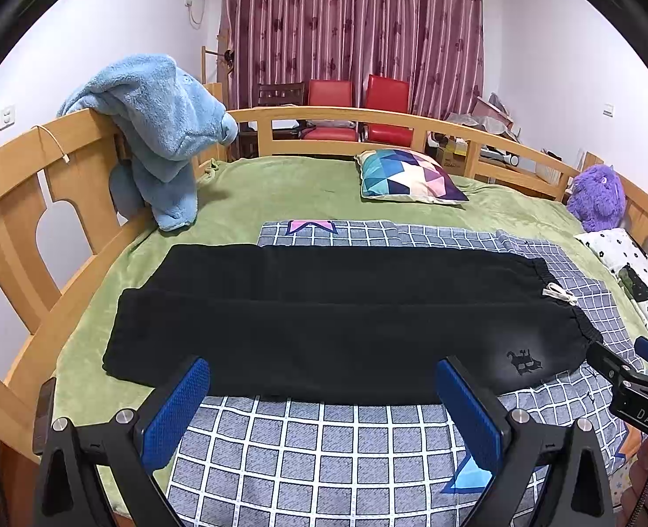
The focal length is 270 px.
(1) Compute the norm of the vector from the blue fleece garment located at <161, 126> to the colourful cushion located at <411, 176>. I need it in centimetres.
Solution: About 73.6 centimetres, straight-line.
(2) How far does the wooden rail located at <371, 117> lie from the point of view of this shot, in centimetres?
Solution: Estimated at 98.1 centimetres.
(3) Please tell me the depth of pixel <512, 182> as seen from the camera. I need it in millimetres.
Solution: Somewhere near 1089 millimetres.
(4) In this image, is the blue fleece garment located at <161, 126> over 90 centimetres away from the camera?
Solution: No.
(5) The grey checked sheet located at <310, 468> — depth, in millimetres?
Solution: Around 238 millimetres.
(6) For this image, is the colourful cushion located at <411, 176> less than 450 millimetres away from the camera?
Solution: No.
